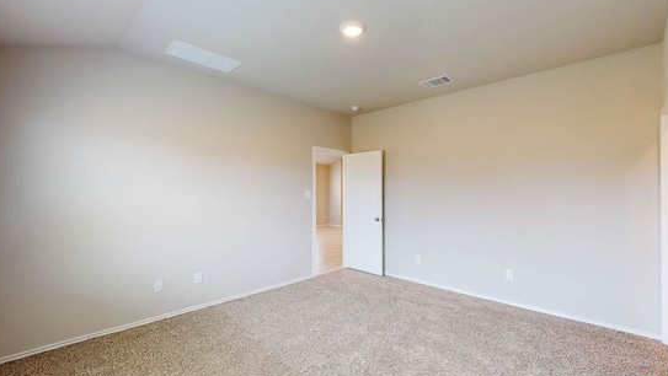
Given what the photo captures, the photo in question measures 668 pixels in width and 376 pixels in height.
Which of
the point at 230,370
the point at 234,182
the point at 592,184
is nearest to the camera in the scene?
the point at 230,370

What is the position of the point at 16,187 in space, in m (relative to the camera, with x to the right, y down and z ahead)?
(-2.49, 0.00, 2.43)

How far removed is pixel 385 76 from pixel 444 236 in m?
2.21

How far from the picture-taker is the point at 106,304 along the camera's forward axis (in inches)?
111

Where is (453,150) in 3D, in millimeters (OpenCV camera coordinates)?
(1583, -496, 3982)

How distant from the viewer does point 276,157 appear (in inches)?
164

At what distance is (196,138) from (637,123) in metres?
4.36

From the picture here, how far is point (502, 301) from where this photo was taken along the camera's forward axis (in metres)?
3.52

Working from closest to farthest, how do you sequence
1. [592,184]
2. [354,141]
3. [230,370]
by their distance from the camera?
[230,370] → [592,184] → [354,141]

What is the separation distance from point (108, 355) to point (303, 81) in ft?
10.5

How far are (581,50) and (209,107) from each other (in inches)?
150

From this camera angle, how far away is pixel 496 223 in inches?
142

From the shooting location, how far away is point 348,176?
5158mm

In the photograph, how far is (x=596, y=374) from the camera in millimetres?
2117

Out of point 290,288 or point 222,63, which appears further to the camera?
point 290,288

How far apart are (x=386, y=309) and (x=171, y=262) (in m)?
2.37

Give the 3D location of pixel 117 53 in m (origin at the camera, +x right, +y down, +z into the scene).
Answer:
(-2.02, -1.26, 2.89)

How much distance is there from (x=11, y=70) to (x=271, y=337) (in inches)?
118

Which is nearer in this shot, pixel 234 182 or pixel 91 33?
pixel 91 33

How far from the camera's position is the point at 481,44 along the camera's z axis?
2.68 m

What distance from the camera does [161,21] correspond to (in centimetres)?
239

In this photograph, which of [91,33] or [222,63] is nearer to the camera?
[91,33]

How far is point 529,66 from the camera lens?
314 cm
